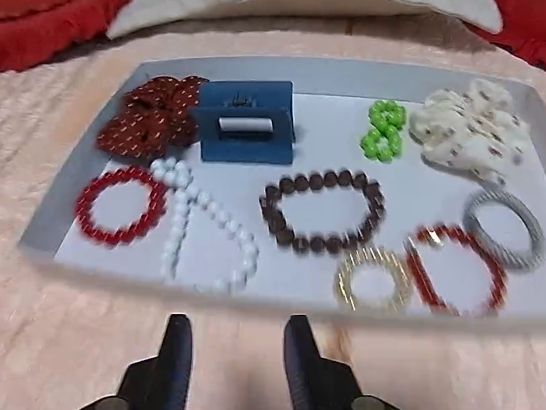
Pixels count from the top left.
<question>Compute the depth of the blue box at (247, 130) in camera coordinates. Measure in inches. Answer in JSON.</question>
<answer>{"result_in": 10.9}</answer>
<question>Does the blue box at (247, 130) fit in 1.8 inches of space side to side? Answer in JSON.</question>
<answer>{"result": false}</answer>
